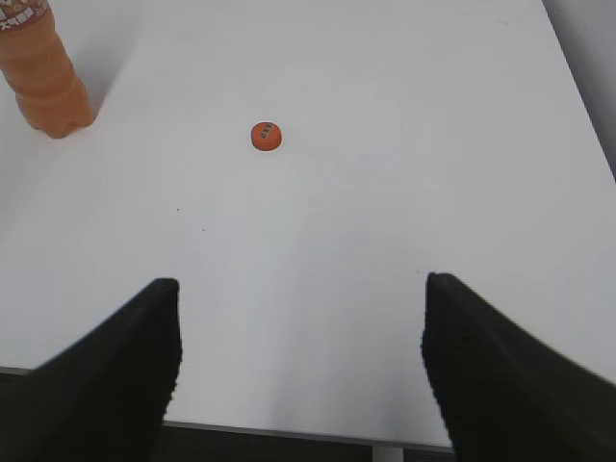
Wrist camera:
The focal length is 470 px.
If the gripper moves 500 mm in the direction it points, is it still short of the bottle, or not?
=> No
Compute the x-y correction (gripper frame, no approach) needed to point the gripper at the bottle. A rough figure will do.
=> Left 226 mm / up 7 mm
